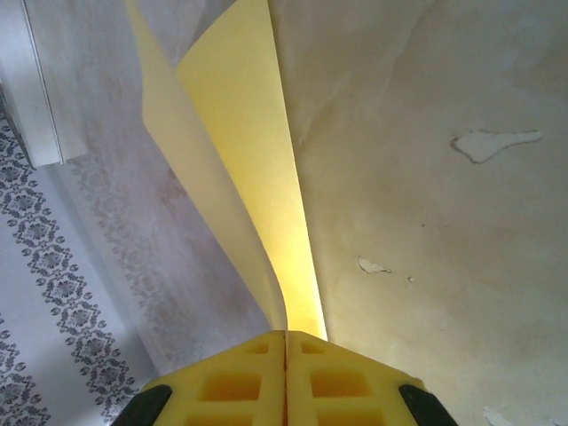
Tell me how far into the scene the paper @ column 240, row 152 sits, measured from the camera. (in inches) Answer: 5.1 inches, roughly.
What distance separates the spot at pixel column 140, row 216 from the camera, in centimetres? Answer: The depth is 30.8 centimetres.
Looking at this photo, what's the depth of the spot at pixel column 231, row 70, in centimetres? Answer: Its depth is about 12.0 centimetres.
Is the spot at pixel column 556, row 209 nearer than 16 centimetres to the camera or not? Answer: Yes
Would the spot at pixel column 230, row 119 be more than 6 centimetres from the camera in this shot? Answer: Yes
